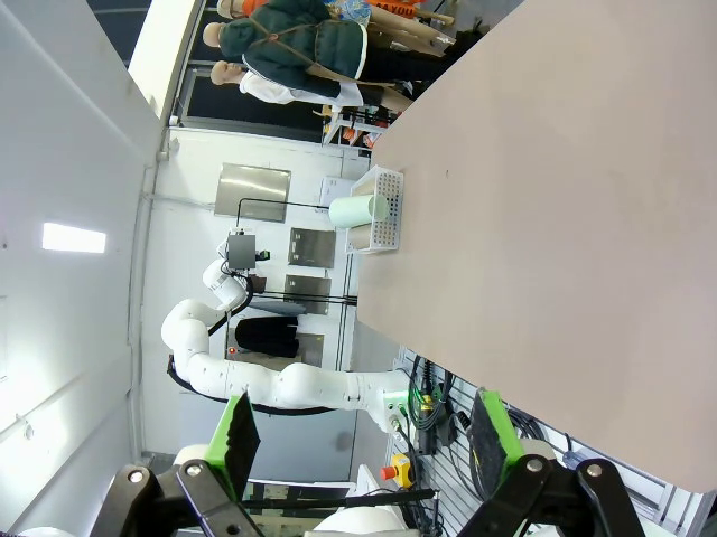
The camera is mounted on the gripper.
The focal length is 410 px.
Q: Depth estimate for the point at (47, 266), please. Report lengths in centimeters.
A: 195.5
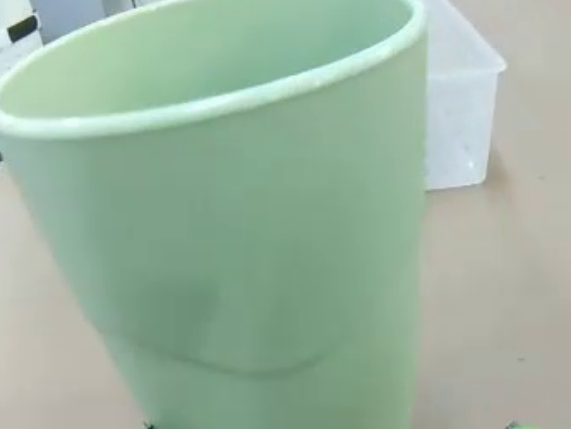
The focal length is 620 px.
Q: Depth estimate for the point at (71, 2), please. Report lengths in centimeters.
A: 364.8
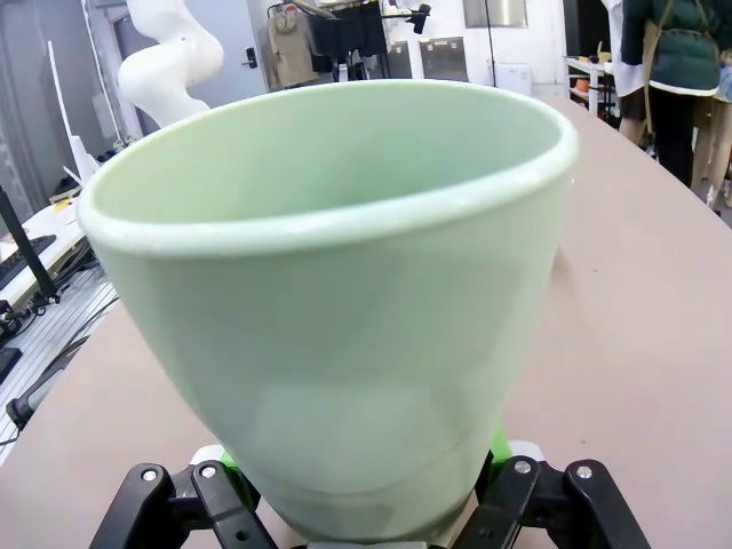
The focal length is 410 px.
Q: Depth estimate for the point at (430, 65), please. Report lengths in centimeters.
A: 340.9
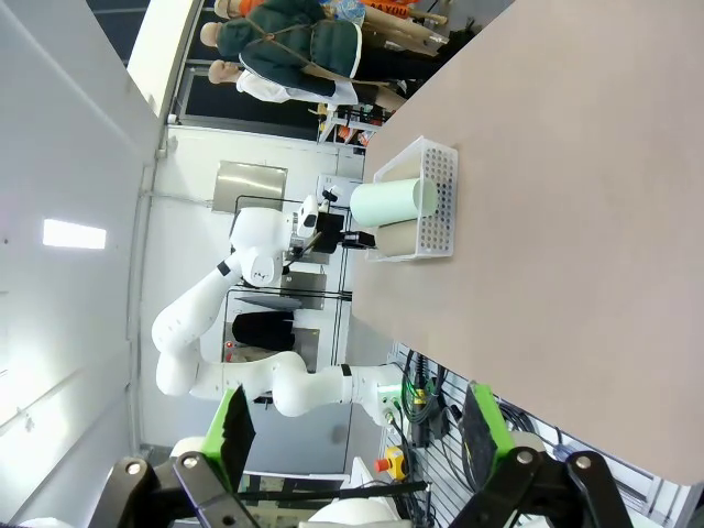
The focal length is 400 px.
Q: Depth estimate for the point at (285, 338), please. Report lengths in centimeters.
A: 424.6
